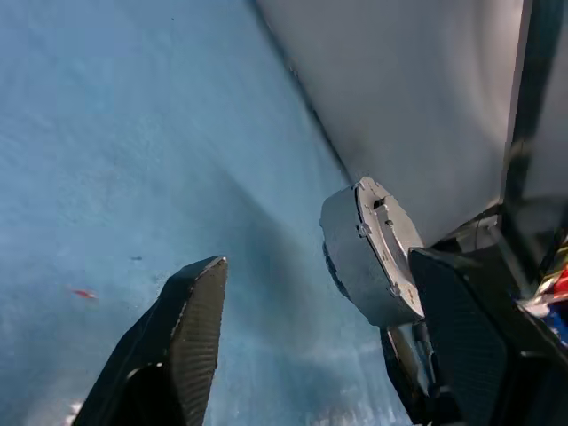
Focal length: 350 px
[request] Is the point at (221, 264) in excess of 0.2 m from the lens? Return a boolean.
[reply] False
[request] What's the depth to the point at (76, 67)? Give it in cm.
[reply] 14.7 cm.
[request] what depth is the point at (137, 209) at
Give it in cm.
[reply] 15.1 cm.
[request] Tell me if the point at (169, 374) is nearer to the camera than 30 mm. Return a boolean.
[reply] False
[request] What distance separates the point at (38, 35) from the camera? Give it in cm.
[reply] 13.4 cm.
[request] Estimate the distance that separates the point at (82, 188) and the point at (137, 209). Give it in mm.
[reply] 26 mm.
